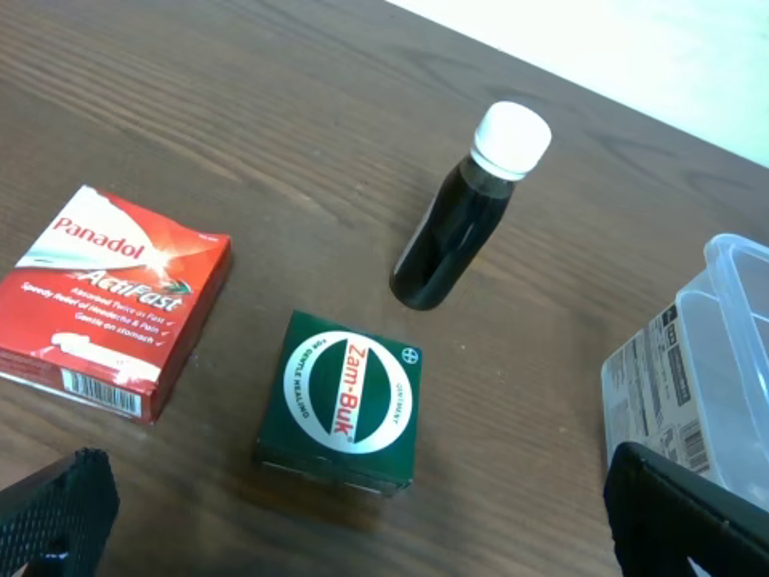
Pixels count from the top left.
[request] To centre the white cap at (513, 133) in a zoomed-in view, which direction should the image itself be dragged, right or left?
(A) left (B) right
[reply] A
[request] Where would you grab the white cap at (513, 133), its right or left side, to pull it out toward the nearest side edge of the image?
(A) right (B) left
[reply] A
